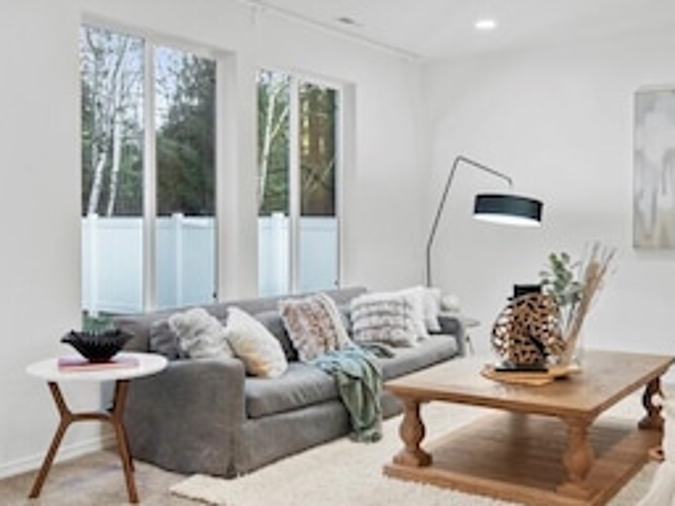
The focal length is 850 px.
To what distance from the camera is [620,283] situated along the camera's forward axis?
624 centimetres

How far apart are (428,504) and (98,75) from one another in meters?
2.89

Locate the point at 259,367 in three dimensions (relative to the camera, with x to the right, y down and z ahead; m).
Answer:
(-0.38, 0.57, 4.34)

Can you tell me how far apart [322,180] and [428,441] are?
2561mm

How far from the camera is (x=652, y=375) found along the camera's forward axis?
4163mm

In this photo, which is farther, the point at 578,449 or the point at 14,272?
the point at 14,272

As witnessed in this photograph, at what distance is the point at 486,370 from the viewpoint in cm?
410

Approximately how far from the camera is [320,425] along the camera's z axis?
4428 millimetres

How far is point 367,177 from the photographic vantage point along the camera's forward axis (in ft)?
21.9

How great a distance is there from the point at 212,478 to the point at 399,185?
3647mm

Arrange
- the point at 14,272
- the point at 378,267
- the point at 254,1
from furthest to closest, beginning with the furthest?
the point at 378,267
the point at 254,1
the point at 14,272

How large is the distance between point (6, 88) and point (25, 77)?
0.39 ft

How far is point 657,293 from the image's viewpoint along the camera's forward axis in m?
6.10

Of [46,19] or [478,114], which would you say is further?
[478,114]

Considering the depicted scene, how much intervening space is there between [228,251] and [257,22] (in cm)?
151

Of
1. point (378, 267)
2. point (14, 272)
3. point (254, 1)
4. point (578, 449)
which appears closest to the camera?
point (578, 449)

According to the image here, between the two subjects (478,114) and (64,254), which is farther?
(478,114)

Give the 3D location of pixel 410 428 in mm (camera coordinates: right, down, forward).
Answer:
(344, 808, 3946)

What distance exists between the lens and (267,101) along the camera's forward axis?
5.93 metres

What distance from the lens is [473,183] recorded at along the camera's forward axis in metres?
7.09

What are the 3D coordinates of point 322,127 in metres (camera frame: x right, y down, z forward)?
(-0.10, -0.95, 6.45)

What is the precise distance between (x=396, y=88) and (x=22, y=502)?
4457mm

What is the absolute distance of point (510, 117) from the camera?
6.80 metres
